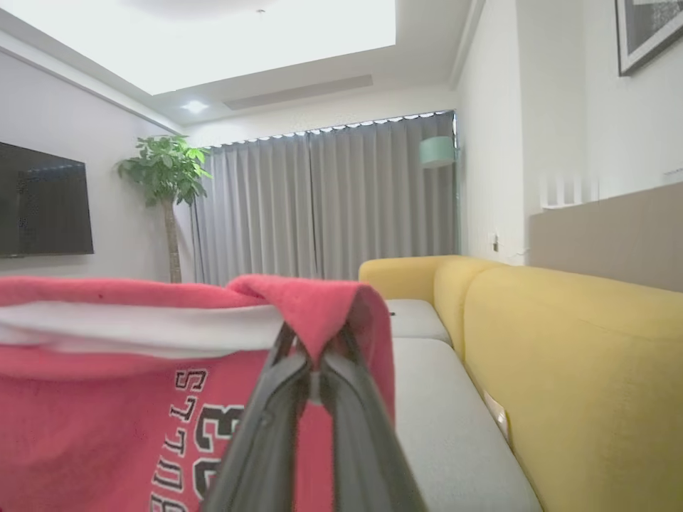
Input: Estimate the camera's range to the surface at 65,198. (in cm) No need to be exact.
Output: about 240 centimetres
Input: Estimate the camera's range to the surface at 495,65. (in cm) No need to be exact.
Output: about 212 centimetres
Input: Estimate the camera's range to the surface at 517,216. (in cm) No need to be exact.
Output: about 182 centimetres
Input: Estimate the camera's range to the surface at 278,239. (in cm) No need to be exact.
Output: about 395 centimetres
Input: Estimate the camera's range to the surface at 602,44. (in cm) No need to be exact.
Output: about 154 centimetres
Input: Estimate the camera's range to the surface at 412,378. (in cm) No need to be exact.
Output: about 109 centimetres
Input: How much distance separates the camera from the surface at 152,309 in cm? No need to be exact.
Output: about 14 centimetres
